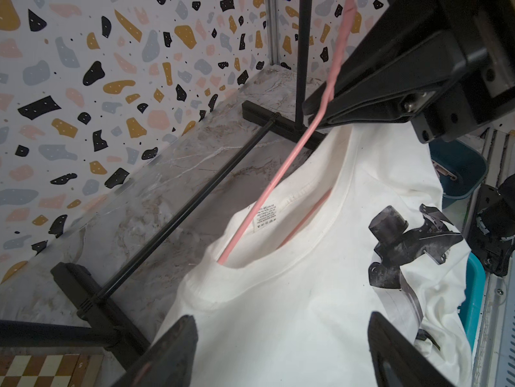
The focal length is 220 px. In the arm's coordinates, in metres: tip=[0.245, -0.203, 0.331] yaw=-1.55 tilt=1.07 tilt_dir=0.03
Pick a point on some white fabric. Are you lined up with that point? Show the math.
White fabric: pixel (280, 308)
Where the gripper would land if lowered vertically: (284, 338)
Offset right in the image: about -0.003 m
Offset up in the image: about 0.016 m
Image right, in the arm's axes = (cos(yaw), sin(yaw)) = (cos(-1.55), sin(-1.55)) = (0.021, -1.000)
Image up, in the arm's axes = (-sin(yaw), cos(yaw)) = (1.000, 0.021)
Move = offset right * image right + offset up * image up = -0.003 * (0.021, -1.000) + 0.016 * (1.000, 0.021) = (0.016, 0.003) m
Target = tip + move = (0.245, -0.203) + (0.016, 0.003) = (0.261, -0.200) m
Length of the move = sqrt(0.016^2 + 0.003^2) = 0.016 m
Lined up (within 0.02 m)? 0.016 < 0.02, so yes
